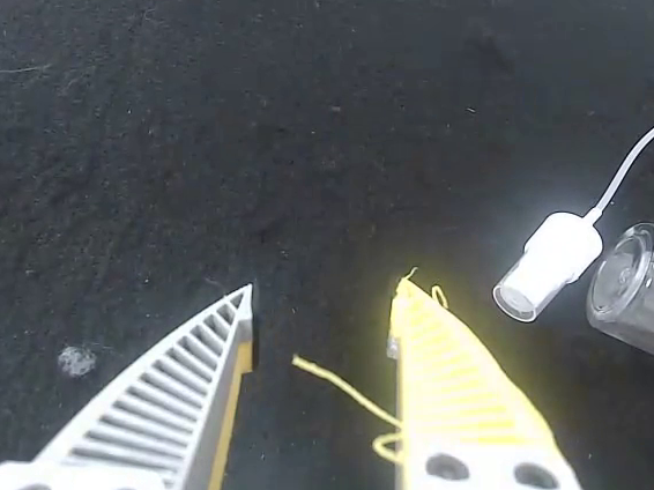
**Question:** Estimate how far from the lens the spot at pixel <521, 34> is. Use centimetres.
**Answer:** 28.2 centimetres.

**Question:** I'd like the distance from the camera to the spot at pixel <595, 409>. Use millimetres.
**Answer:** 184 millimetres.

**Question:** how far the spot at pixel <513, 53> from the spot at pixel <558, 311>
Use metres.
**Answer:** 0.144 metres.

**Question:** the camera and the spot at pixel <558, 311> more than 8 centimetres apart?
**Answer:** Yes.

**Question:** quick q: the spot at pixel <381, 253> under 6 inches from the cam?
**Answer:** No.

